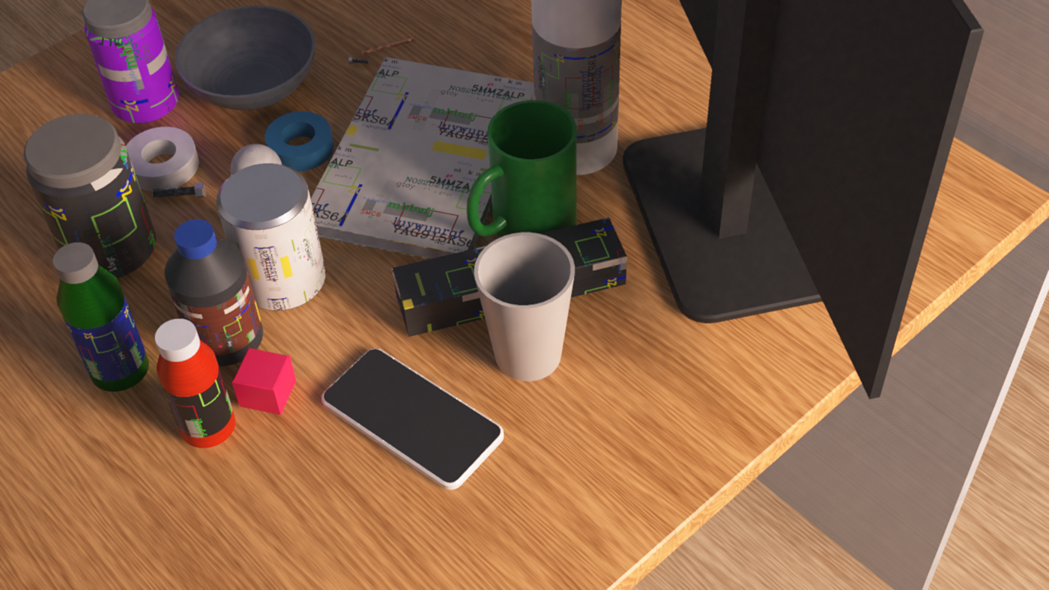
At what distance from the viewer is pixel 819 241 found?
41.01 inches

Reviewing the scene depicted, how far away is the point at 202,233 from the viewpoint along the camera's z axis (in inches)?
42.36

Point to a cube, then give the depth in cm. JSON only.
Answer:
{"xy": [264, 381], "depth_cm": 109.9}

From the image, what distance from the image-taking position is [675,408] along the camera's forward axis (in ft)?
3.656

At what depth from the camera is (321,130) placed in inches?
51.32

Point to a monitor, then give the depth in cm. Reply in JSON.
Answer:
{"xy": [823, 157], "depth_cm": 99.8}

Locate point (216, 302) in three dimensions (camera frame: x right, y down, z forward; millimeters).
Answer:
(-240, 6, 1095)

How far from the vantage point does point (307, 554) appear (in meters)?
1.040

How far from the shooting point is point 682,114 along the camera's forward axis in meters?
1.331

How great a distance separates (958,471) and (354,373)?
0.823 m

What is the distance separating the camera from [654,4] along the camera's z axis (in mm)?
1437

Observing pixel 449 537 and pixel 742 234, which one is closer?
pixel 449 537

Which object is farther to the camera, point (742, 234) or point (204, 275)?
point (742, 234)

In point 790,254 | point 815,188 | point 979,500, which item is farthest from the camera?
point 979,500

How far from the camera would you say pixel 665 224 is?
122.8cm

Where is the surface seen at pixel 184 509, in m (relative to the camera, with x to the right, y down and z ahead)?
(-0.259, 0.163, 1.068)

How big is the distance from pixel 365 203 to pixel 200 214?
0.152 metres

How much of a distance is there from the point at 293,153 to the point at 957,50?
27.09 inches

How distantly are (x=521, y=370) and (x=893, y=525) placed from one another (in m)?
0.862
